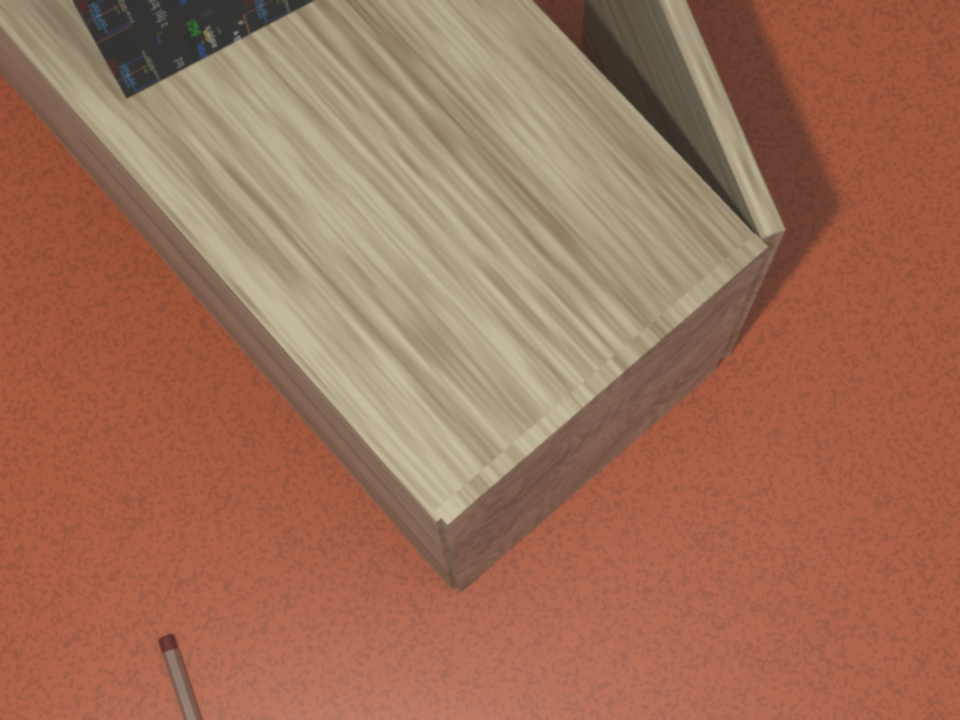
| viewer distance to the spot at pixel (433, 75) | 1.12 m |
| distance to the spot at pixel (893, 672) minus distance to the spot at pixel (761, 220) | 0.24 m |
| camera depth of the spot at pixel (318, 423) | 1.27 m |
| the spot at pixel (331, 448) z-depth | 1.34 m |
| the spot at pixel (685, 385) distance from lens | 1.32 m |
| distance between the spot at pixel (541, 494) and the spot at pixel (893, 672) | 0.28 m |
